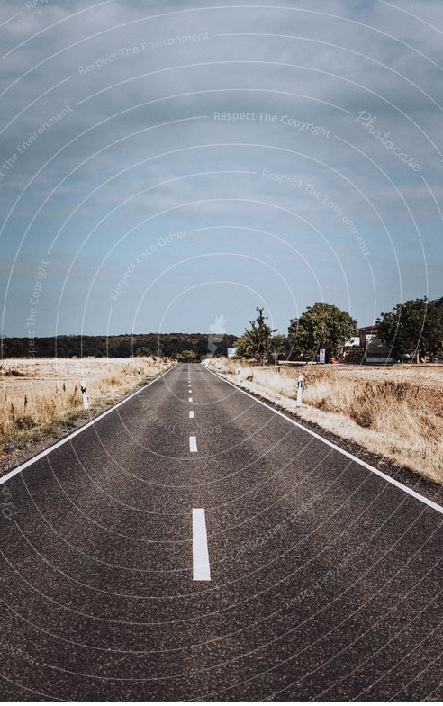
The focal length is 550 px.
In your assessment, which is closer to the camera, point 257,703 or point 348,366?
point 257,703

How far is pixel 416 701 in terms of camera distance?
9.80ft

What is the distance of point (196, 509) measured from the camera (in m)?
6.82

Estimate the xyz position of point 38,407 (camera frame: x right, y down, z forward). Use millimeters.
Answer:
(-5667, 1695, 16987)

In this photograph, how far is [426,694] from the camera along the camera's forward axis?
9.95 ft

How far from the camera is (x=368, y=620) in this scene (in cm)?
386

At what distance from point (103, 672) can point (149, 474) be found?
561 centimetres

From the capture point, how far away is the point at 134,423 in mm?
15149

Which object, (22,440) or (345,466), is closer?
(345,466)

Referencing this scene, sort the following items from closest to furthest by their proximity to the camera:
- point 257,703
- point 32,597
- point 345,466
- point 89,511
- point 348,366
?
point 257,703
point 32,597
point 89,511
point 345,466
point 348,366

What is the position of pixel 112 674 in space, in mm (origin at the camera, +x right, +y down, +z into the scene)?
(-635, 1865, 3160)

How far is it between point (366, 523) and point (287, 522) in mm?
879

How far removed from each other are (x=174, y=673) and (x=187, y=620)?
0.68 m

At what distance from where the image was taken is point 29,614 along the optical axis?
154 inches

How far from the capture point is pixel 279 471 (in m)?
8.94

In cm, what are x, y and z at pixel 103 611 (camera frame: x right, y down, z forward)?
(-85, 188, 397)

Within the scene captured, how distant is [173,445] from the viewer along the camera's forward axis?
11.6 meters

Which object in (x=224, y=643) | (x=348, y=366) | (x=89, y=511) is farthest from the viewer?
(x=348, y=366)

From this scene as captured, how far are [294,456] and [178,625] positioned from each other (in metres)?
6.70

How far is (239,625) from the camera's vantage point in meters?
3.78

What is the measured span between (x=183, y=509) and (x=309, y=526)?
163cm

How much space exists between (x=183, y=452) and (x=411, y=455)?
433 centimetres

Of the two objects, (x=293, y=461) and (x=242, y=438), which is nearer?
(x=293, y=461)
